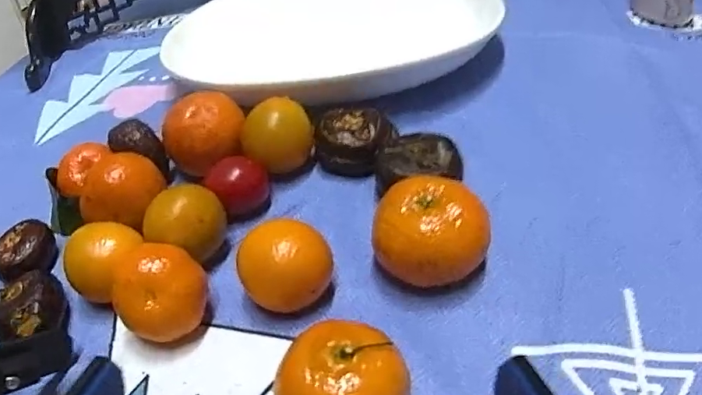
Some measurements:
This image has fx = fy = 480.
1. The big mandarin at (283, 262): how wide? (Unit: cm)
3.4
